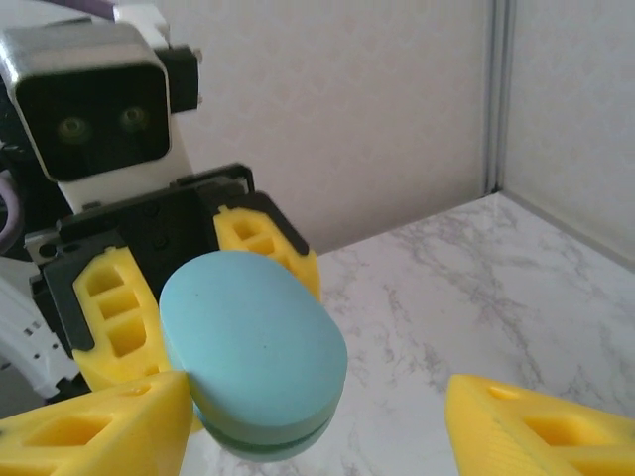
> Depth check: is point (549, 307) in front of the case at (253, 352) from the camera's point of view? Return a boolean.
false
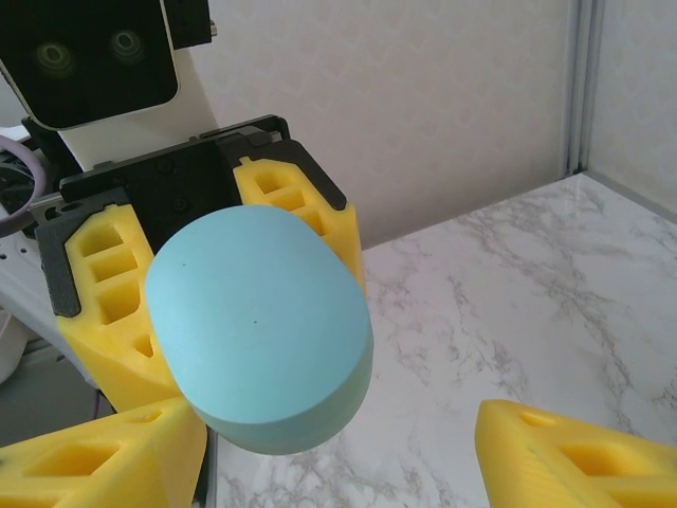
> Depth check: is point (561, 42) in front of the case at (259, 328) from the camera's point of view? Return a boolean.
false
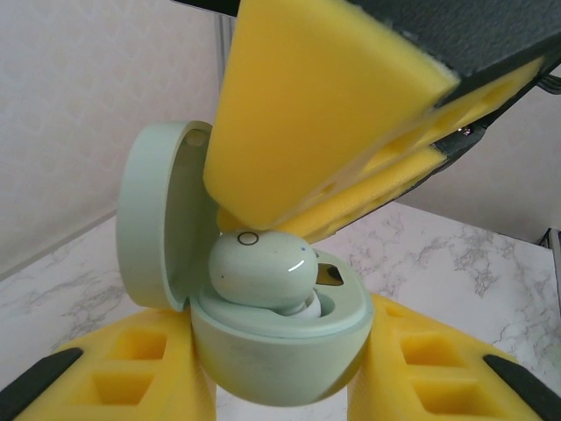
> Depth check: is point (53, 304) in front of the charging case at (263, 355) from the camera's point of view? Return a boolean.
false
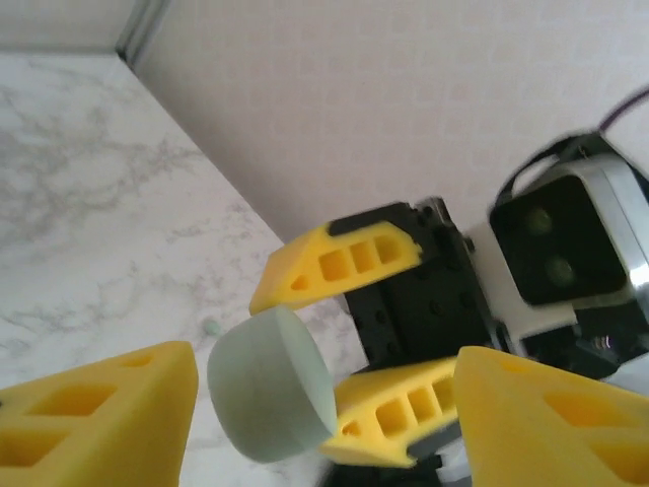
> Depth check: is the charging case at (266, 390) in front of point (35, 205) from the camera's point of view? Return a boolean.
true
